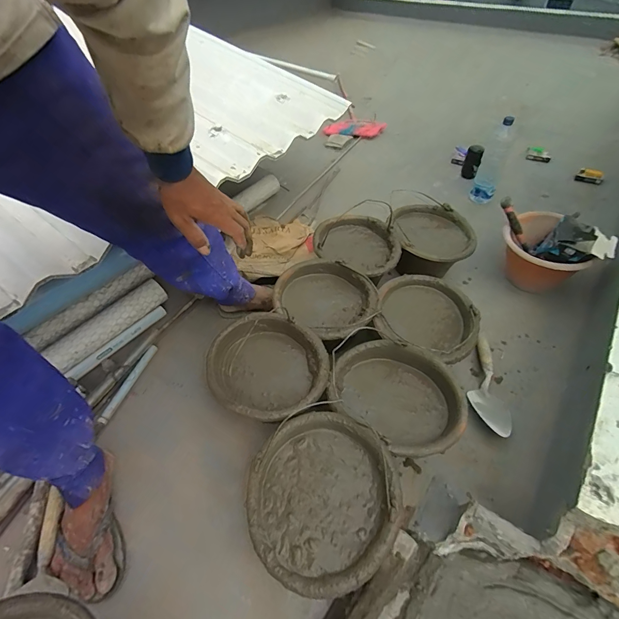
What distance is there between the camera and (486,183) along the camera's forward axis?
129.5cm

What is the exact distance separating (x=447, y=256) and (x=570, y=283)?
362 millimetres

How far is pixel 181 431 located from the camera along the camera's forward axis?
81.6 cm

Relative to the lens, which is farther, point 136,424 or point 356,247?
point 356,247

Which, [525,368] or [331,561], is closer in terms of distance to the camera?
[331,561]

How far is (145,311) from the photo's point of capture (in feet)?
3.193

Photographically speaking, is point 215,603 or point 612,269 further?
point 612,269

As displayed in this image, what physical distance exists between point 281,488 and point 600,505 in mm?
472

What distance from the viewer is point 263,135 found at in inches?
41.38

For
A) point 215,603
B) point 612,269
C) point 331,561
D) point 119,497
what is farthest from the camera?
point 612,269

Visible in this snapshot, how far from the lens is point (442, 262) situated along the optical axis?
995 mm

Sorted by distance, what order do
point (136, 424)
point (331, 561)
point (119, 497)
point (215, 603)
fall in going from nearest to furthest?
1. point (331, 561)
2. point (215, 603)
3. point (119, 497)
4. point (136, 424)

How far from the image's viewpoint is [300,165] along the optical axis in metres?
1.496

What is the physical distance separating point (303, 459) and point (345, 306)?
37.4cm

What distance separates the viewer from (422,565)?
0.623 meters

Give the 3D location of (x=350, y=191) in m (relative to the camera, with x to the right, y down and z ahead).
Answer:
(0.169, -0.490, 1.430)

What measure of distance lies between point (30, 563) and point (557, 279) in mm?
1395

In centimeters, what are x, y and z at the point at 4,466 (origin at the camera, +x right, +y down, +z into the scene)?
(-47.6, 24.4, 56.0)

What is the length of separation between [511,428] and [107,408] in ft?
3.002

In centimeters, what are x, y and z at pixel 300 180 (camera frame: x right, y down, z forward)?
(-3.9, -54.9, 145.7)

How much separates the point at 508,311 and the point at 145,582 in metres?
1.066

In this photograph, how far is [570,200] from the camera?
4.255ft

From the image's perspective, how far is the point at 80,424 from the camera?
0.632 metres
